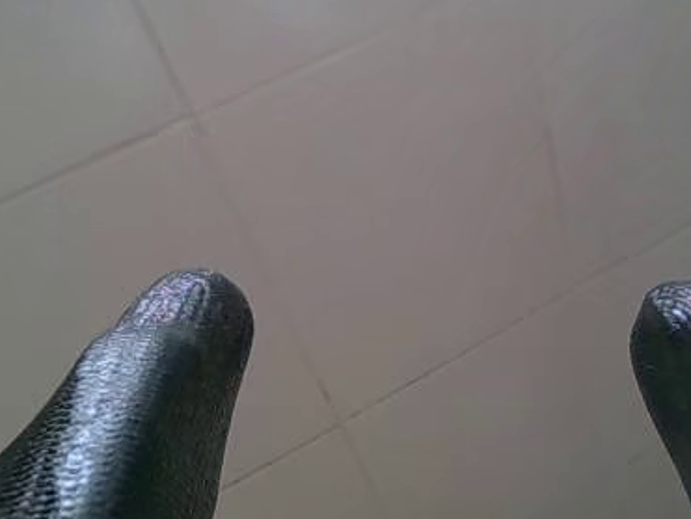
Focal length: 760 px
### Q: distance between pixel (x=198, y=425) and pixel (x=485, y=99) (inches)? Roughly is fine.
It comes to 15in.

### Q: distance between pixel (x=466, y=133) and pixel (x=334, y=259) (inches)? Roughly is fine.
It comes to 4in.

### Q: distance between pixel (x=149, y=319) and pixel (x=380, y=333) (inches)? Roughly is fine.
It comes to 17in.

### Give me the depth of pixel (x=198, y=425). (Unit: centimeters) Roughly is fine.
About 8cm from the camera.

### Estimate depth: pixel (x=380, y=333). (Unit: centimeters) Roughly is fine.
I'd say 52cm.

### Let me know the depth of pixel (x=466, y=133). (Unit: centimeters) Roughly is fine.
45cm from the camera.

